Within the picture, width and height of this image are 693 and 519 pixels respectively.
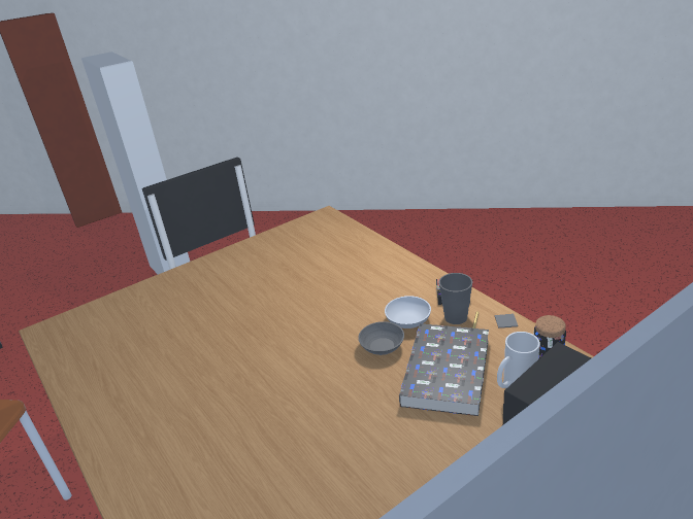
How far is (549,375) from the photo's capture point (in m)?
1.13

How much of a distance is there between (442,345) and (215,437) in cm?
51.5

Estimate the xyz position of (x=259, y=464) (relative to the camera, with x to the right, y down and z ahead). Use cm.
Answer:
(-16.3, 38.9, 115.4)

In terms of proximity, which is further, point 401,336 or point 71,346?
point 71,346

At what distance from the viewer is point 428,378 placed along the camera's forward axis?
4.104 ft

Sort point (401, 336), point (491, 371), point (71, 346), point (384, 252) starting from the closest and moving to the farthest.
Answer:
point (491, 371), point (401, 336), point (71, 346), point (384, 252)

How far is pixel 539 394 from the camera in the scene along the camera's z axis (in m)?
1.09

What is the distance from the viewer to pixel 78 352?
1.51m

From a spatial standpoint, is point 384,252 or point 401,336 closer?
point 401,336

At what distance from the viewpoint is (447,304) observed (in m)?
1.41

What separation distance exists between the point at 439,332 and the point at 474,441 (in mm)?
297

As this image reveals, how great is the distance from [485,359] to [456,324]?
0.14 metres

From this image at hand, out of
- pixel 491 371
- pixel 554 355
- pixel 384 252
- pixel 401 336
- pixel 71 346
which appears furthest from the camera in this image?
pixel 384 252

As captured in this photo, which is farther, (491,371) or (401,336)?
(401,336)

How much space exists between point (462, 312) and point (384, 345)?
20.3 cm

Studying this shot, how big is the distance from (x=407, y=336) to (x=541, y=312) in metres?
1.62

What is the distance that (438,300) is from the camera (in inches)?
59.34

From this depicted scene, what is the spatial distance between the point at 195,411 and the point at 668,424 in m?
0.94

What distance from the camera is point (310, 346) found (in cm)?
143.2

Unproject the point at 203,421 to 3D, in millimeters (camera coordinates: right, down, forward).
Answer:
(-292, 335, 1266)

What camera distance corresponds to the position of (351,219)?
1.95 meters

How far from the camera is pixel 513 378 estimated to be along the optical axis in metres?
1.21

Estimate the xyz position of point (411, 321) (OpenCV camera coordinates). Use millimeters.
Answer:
(161, 152, 1463)
